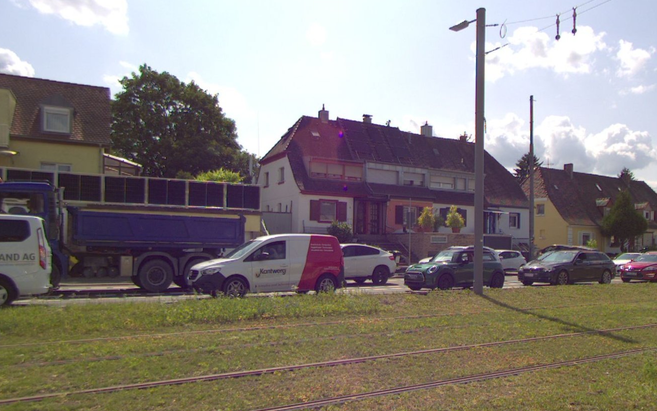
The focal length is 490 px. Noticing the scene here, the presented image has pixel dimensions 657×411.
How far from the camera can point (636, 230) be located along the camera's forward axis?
52.4m

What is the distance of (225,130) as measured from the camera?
45.5m

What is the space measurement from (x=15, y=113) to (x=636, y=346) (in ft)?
94.6

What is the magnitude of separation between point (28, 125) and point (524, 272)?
24939 mm

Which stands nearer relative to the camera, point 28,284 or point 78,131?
point 28,284

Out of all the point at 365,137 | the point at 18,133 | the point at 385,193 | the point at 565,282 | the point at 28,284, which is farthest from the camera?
the point at 365,137

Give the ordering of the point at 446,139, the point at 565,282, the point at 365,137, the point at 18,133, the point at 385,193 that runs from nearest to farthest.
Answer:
the point at 565,282
the point at 18,133
the point at 385,193
the point at 365,137
the point at 446,139

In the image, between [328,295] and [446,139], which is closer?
[328,295]

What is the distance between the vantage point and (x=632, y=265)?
22543mm

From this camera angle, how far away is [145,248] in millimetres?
16030

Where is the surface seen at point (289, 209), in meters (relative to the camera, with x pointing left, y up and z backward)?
(2.66, -0.28, -34.03)

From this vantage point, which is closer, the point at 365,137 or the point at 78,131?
the point at 78,131

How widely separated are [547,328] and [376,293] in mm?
4972

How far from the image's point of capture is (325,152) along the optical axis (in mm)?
34826

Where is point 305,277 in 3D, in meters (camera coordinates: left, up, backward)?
(0.65, -1.96, -13.86)

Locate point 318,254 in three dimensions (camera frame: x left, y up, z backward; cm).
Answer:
(27, -136, -1416)

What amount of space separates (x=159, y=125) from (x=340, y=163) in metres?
17.8

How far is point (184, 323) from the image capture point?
893 centimetres

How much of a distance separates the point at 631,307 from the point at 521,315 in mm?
3798

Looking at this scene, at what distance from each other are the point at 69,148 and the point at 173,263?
14113 millimetres

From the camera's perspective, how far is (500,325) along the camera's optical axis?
9.06m

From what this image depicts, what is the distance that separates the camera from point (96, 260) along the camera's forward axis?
15.5 meters

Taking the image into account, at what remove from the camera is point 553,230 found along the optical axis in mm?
47081
